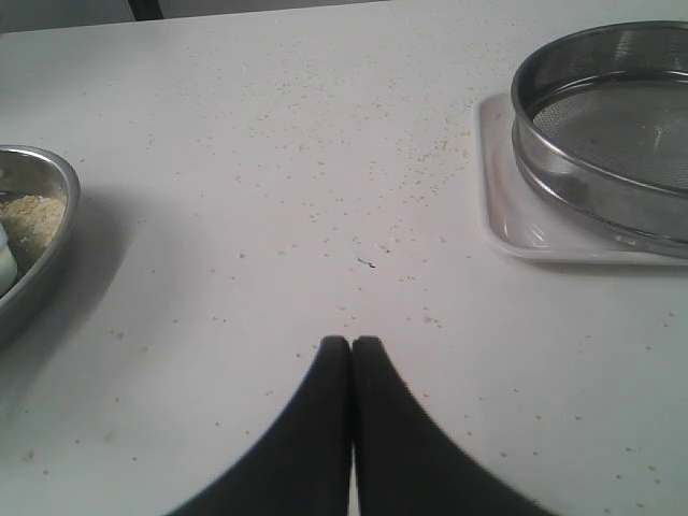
Question: Splitting the image down the middle, would the right piece hold less or more of the sieve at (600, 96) than the left piece?
Answer: More.

Question: If the gripper must move away from the sieve, should it shift right or left in this view?
Answer: Left.

